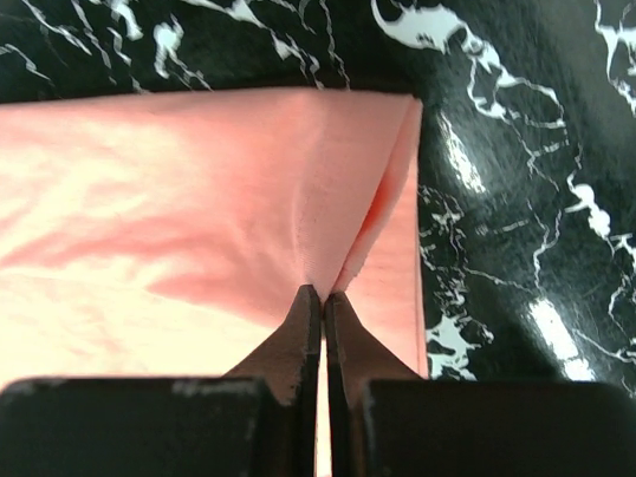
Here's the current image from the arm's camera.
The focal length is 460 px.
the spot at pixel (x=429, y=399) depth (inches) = 1.3
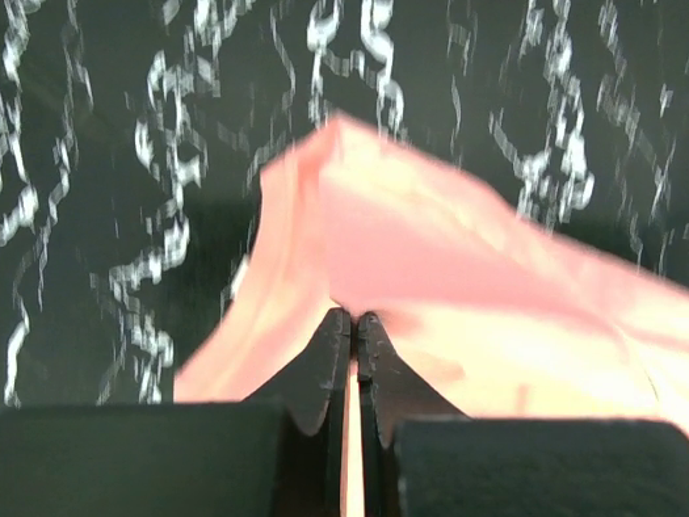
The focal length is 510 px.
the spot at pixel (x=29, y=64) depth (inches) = 14.6
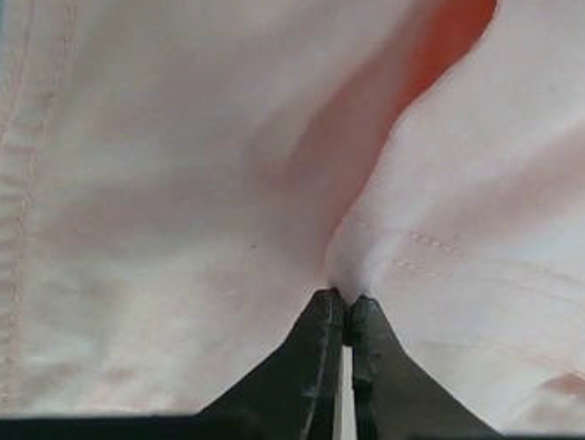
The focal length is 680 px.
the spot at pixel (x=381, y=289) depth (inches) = 6.8
